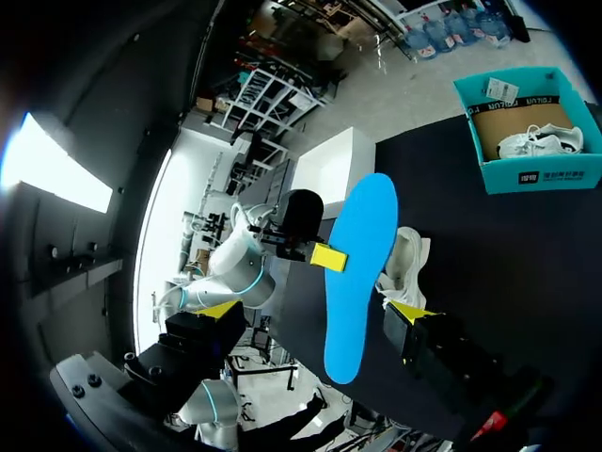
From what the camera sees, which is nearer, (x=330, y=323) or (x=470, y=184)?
(x=330, y=323)

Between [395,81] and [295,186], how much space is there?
6.997ft

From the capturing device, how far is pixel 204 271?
3910 millimetres

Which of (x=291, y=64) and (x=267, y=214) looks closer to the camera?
(x=267, y=214)

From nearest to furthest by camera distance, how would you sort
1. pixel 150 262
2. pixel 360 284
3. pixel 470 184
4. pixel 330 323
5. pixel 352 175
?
1. pixel 360 284
2. pixel 330 323
3. pixel 470 184
4. pixel 352 175
5. pixel 150 262

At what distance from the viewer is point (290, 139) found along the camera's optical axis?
3813 millimetres

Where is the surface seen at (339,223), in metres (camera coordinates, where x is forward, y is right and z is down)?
(0.250, 0.030, -0.010)

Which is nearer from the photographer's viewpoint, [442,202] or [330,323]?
[330,323]

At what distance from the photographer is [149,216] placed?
337.2cm

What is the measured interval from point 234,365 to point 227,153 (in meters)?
4.979

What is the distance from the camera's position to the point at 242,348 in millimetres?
2084

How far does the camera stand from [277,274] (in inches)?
43.94

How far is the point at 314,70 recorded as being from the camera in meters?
2.800

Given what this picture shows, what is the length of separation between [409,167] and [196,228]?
158.3 cm

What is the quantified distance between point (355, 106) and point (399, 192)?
2312 mm

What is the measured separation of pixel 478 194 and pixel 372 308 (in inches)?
18.15

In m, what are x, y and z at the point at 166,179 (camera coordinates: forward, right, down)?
(3.640, -3.550, -1.254)

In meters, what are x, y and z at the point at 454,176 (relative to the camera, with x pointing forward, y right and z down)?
(0.448, 0.400, -0.158)

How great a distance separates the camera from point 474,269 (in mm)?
360

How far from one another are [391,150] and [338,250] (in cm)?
60.2

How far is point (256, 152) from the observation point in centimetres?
330.9

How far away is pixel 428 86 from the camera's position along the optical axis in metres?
1.357

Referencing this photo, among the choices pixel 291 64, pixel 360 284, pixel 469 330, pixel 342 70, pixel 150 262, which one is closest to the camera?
pixel 360 284
